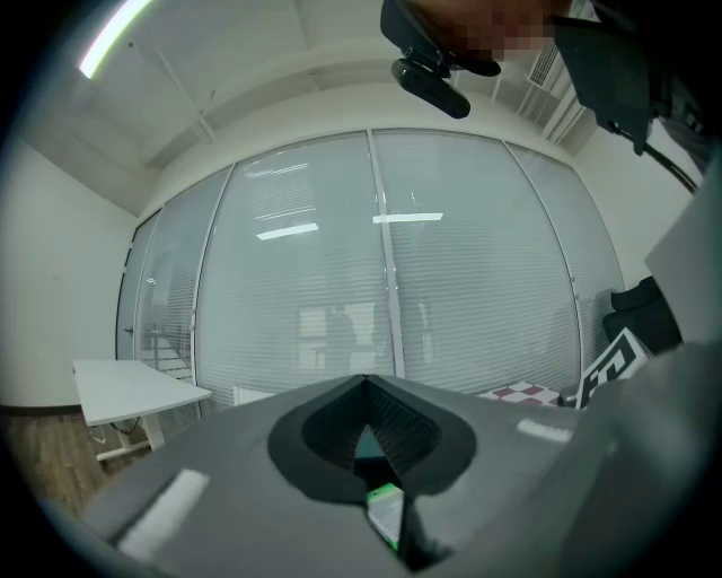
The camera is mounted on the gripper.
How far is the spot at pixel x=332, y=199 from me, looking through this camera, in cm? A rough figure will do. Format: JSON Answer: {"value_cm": 77}
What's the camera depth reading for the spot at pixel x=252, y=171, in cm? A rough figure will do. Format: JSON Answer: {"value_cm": 89}
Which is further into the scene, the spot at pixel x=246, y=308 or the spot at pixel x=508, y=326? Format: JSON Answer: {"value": "spot at pixel x=246, y=308"}
